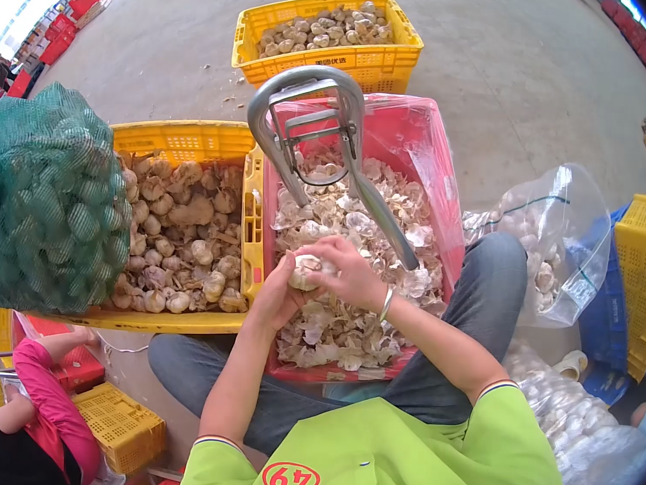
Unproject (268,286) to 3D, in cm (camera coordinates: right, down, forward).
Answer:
(-7.6, 6.2, 36.5)

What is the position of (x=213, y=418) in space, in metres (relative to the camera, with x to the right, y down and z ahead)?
(-0.155, 0.258, 0.300)

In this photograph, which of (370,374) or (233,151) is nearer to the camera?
(370,374)

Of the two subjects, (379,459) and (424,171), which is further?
(424,171)

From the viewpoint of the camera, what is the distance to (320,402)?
1.392ft

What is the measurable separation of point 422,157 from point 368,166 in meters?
0.143

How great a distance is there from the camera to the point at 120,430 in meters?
0.595

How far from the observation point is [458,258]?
495 millimetres

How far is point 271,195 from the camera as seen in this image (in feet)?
1.811

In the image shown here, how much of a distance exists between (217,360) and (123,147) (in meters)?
0.506

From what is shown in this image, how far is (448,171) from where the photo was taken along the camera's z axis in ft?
1.709

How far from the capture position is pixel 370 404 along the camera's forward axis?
367 mm

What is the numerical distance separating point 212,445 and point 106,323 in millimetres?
275

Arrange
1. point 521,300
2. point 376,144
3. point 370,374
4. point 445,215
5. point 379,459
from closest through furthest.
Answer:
point 379,459 < point 521,300 < point 370,374 < point 445,215 < point 376,144

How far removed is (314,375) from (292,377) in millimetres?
45

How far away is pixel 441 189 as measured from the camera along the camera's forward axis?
535 millimetres

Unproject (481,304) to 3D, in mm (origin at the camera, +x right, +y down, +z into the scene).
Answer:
(234, 90, 333)

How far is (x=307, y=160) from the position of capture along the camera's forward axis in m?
0.647

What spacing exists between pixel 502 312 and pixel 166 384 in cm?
52.7

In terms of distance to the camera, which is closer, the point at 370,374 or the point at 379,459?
the point at 379,459

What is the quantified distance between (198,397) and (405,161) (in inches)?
26.02

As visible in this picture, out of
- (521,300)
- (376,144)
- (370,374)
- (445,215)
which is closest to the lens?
(521,300)

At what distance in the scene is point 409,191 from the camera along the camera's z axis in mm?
646
